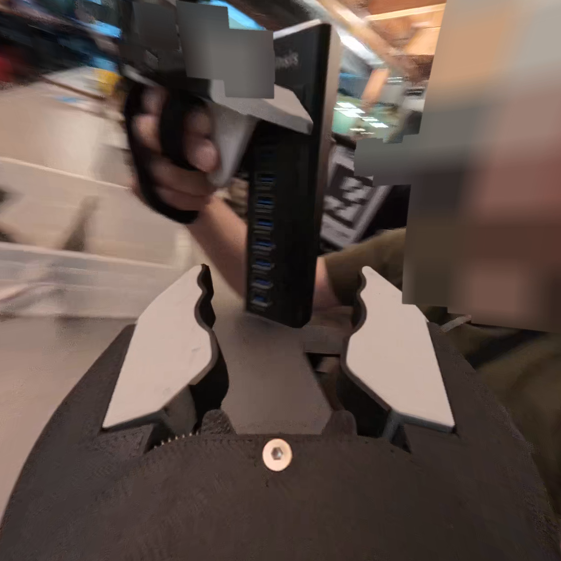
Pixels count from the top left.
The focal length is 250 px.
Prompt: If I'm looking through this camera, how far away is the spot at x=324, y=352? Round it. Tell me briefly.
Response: Roughly 0.55 m from the viewpoint.

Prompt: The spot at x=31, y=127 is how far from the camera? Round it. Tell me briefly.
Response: I'd say 0.78 m.

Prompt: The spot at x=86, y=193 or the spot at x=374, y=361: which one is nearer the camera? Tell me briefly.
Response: I'd say the spot at x=374, y=361.

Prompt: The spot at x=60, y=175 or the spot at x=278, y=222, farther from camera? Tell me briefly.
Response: The spot at x=60, y=175 is the more distant one.

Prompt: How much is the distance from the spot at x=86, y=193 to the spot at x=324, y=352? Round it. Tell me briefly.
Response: Looks like 0.53 m.

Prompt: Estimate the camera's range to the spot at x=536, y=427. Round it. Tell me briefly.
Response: About 0.23 m.

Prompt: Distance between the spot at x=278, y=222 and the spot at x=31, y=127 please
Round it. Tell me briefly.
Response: Just about 1.08 m.

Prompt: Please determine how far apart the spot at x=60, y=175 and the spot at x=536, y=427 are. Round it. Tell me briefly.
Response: I'd say 0.67 m.

